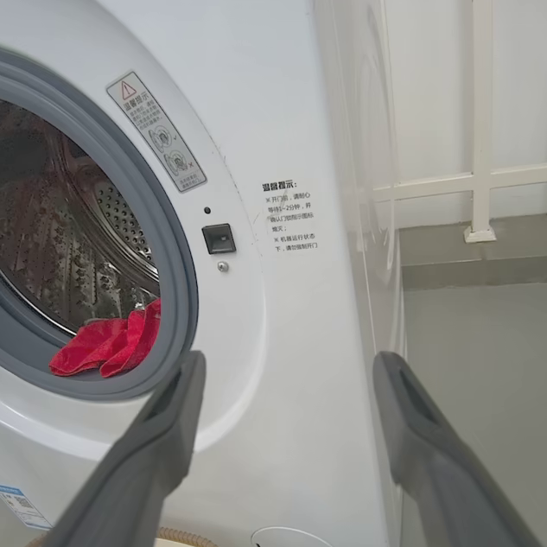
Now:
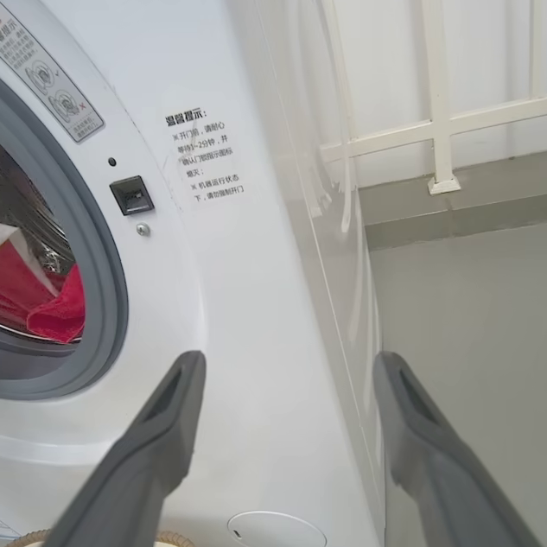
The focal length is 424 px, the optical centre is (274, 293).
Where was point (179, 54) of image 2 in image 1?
[282, 138]
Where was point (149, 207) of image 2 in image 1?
[231, 249]
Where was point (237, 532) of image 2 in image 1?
[259, 546]
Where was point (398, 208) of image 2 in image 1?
[433, 253]
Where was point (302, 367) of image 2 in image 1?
[345, 399]
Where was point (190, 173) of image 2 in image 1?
[275, 228]
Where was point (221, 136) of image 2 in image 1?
[306, 203]
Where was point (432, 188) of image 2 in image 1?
[468, 237]
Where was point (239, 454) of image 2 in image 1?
[275, 471]
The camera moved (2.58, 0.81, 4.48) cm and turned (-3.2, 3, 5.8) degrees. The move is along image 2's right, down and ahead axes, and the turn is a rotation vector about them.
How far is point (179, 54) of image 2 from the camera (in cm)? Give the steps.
Same point in image 1: (282, 138)
Lens distortion: small
Without the rotation = (282, 138) rotated by (3.2, -3, -5.8) degrees = (242, 111)
Parallax in x = 242 - 179 = 63 px
Pixels from centre = 242 - 274 = -32 px
Depth = (focal length * move right - pixels from centre * move ahead) / parallax = (424 * 2.58 - (-32) * 4.48) / 63 = (1093.92 - (-143.36)) / 63 = 1237.28 / 63 = 19.6 cm
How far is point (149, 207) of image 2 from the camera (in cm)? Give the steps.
Same point in image 1: (231, 249)
Lens distortion: small
Without the rotation = (231, 249) rotated by (3.2, -3, -5.8) degrees = (203, 230)
Parallax in x = 203 - 149 = 54 px
Pixels from centre = 203 - 274 = -71 px
Depth = (focal length * move right - pixels from centre * move ahead) / parallax = (424 * 2.58 - (-71) * 4.48) / 54 = (1093.92 - (-318.08)) / 54 = 1412 / 54 = 26.1 cm
